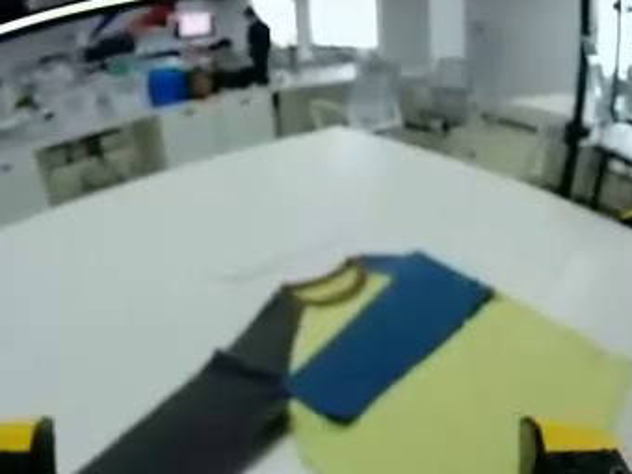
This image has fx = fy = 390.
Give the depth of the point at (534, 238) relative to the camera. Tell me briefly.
65.7 centimeters.

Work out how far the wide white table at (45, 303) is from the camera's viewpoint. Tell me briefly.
Somewhere near 52.7 centimeters.

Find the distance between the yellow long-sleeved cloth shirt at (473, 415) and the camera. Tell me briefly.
The camera is 35.1 centimeters from the yellow long-sleeved cloth shirt at (473, 415).

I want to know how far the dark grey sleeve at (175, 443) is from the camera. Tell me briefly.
It's roughly 33.0 centimeters from the lens.

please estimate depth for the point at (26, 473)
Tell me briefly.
Close to 6.2 centimeters.

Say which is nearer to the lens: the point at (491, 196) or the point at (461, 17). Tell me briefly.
It's the point at (491, 196).

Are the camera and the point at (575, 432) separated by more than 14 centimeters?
no

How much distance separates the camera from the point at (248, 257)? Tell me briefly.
About 64.0 centimeters from the camera.

